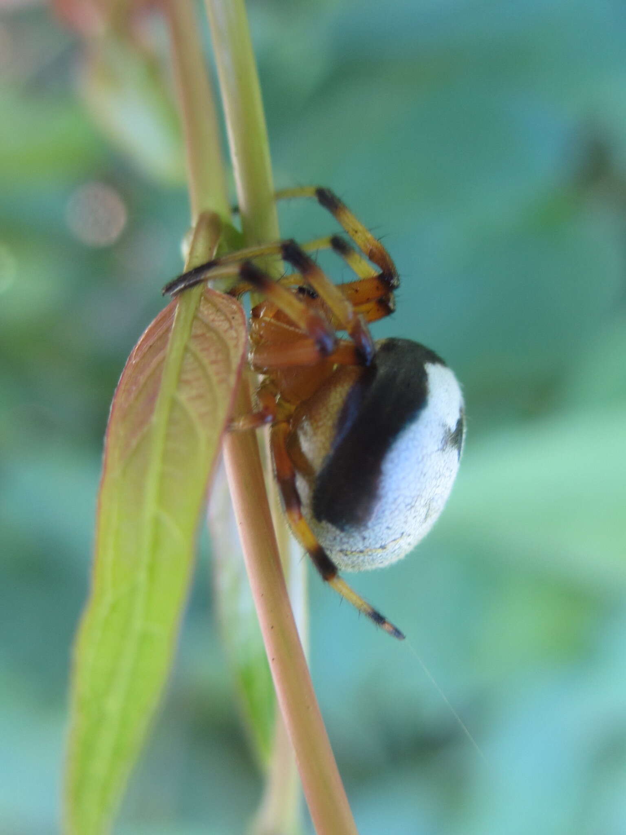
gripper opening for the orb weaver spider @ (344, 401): 1.1 centimetres
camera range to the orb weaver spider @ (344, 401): 5.1 centimetres
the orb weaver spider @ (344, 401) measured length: 2.2 centimetres
